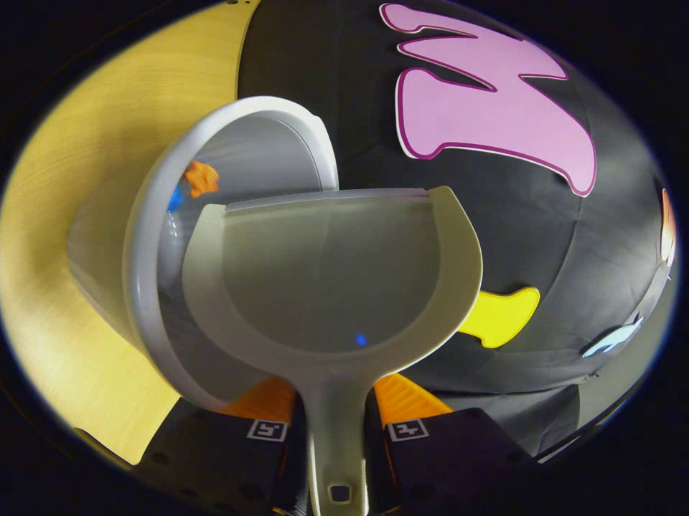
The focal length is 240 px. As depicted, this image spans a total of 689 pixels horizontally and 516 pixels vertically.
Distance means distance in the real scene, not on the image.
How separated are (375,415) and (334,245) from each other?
4.97 inches

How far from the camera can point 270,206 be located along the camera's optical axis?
0.172 metres

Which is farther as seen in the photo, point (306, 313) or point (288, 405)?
point (306, 313)

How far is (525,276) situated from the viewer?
12.50 inches

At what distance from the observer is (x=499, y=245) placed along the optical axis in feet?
0.998

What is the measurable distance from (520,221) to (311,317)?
0.342m

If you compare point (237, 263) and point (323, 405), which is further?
point (237, 263)

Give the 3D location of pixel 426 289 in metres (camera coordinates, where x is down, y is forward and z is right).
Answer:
(0.025, 0.154, 0.058)

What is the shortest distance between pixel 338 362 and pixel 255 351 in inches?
2.02

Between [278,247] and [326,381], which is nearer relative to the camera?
[326,381]

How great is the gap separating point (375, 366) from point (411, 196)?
0.474 feet

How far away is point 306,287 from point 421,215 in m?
0.108

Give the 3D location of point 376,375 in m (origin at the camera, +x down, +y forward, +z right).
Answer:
(0.072, 0.108, 0.018)

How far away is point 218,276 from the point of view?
15.4 cm

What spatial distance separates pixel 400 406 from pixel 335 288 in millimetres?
98

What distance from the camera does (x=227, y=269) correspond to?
0.160m

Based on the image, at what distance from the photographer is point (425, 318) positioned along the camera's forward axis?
0.143 metres

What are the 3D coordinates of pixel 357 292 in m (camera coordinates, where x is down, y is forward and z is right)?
(0.027, 0.156, 0.009)

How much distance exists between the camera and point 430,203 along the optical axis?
175mm

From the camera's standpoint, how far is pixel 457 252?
150 mm

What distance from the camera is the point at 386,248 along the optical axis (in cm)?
16.4
